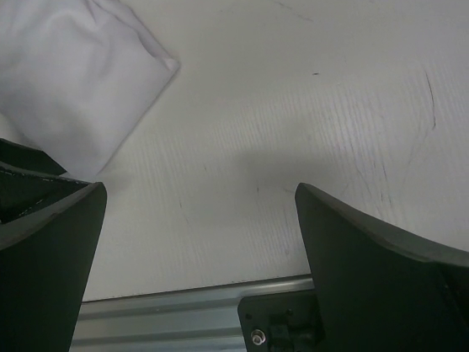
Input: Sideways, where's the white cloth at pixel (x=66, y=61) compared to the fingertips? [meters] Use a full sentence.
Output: The lateral offset of the white cloth at pixel (x=66, y=61) from the gripper fingertips is 0.155 m left.
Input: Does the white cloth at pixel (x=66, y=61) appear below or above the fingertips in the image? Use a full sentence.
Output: In the image, the white cloth at pixel (x=66, y=61) is above the fingertips.
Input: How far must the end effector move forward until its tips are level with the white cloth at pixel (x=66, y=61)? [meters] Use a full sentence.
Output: Measured along the approach axis, the fingertips are short of the white cloth at pixel (x=66, y=61) by 0.243 m.
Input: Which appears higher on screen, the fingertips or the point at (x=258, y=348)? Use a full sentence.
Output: The fingertips are higher in the picture.
